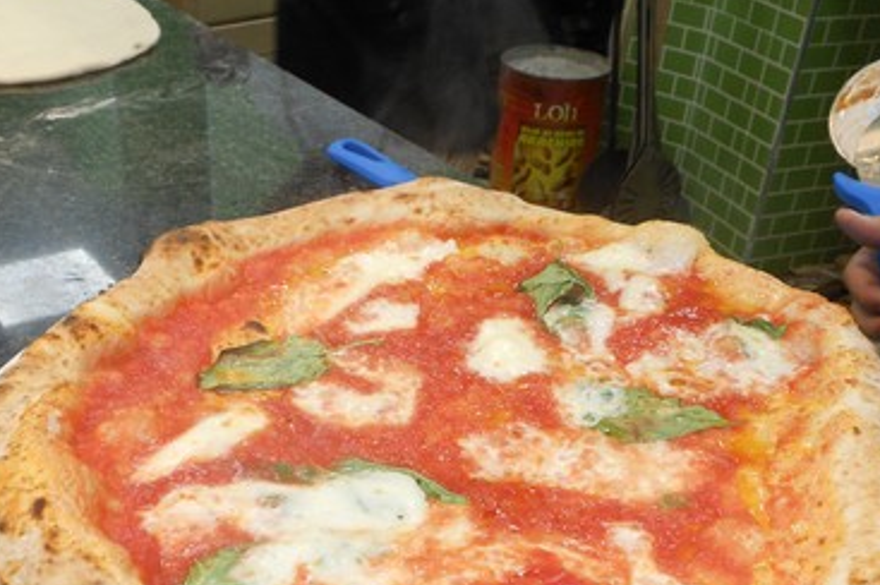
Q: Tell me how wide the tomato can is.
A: 0.10 m
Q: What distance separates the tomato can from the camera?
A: 1.50 m
